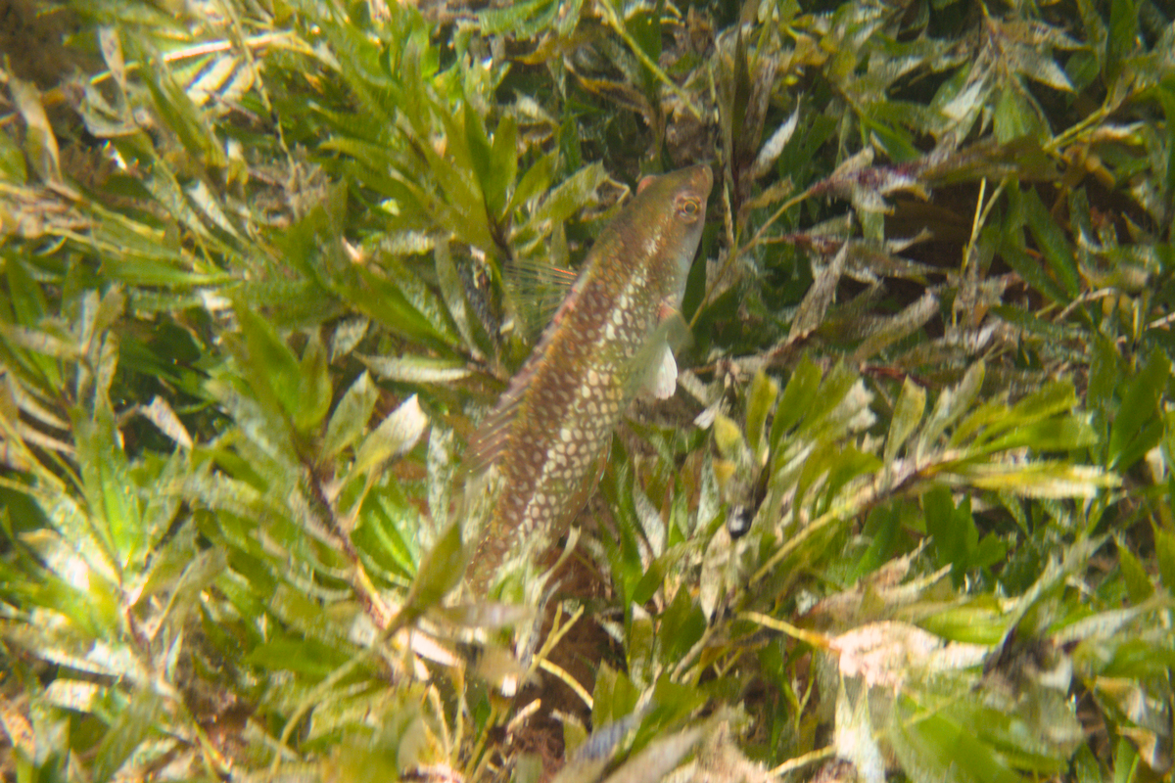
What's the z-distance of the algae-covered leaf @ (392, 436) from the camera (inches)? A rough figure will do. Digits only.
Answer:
6
